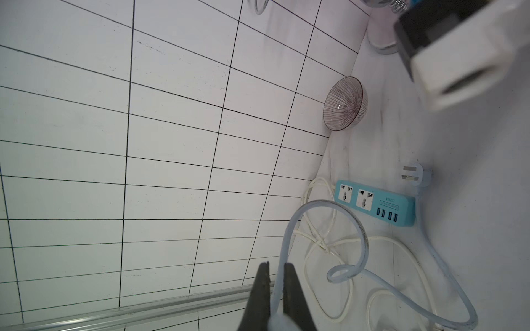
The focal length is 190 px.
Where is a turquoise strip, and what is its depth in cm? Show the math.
Location: (375, 207)
Opposite edges: (372, 215), (379, 189)
Apparent size = √((379 − 372)² + (215 − 189)²) = 27 px
True size ≈ 4.7 cm
Distance from the camera = focal length × true size ÷ apparent size = 190 × 4.7 ÷ 27 = 33.1 cm
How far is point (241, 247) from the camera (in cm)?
55.6
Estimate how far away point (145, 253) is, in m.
0.443
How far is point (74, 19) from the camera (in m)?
0.268
